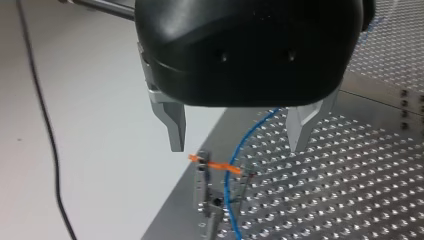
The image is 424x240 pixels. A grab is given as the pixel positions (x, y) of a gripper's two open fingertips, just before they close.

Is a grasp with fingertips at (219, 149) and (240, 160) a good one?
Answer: No

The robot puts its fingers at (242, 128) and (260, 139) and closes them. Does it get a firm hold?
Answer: Yes

